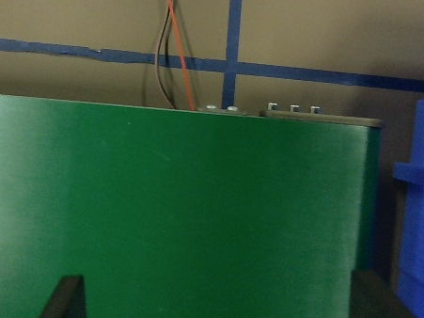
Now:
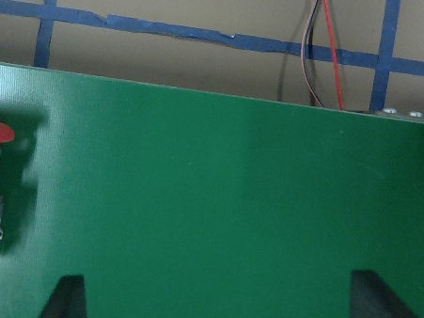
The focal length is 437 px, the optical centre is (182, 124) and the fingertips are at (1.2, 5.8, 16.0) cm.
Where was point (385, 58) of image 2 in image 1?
[232, 63]
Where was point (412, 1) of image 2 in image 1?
[251, 14]
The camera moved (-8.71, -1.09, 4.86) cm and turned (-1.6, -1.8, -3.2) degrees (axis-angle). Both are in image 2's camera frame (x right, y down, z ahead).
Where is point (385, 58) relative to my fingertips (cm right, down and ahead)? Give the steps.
Same point in image 1: (232, 63)
Lens distortion: small
With the camera's turn undone = (232, 63) rotated by (1.6, 1.8, 3.2) degrees = (250, 54)
Parallax in x = 250 − 385 = -135 px
Pixels from centre = 250 − 182 = 68 px
Depth = (focal length × move right − pixels from centre × move ahead) ÷ parallax = (437 × (-8.71) − 68 × 4.86) ÷ (-135) = (-3806.27 − 330.48) ÷ (-135) = -4136.75 ÷ (-135) = 30.6 cm
Right of the camera = (x − centre x) × depth ÷ focal length = (385 − 182) × 30.6 ÷ 437 = 14.2 cm
Down from the camera = (y − centre y) × depth ÷ focal length = (58 − 124) × 30.6 ÷ 437 = -4.6 cm
From the fingertips = (right, down, depth) − fingertips = (14.2, -4.6, 30.6) − (1.2, 5.8, 16.0) = (13.0, -10.4, 14.6) cm
Would the fingertips close on that exact spot? no
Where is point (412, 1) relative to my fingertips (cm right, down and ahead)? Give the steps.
Same point in image 1: (251, 14)
Lens distortion: small
With the camera's turn undone = (251, 14) rotated by (1.6, 1.8, 3.2) degrees = (272, 5)
Parallax in x = 272 − 412 = -140 px
Pixels from centre = 272 − 182 = 90 px
Depth = (focal length × move right − pixels from centre × move ahead) ÷ parallax = (437 × (-8.71) − 90 × 4.86) ÷ (-140) = (-3806.27 − 437.4) ÷ (-140) = -4243.67 ÷ (-140) = 30.3 cm
Right of the camera = (x − centre x) × depth ÷ focal length = (412 − 182) × 30.3 ÷ 437 = 15.9 cm
Down from the camera = (y − centre y) × depth ÷ focal length = (1 − 124) × 30.3 ÷ 437 = -8.5 cm
From the fingertips = (right, down, depth) − fingertips = (15.9, -8.5, 30.3) − (1.2, 5.8, 16.0) = (14.7, -14.3, 14.3) cm
Would the fingertips close on that exact spot? no
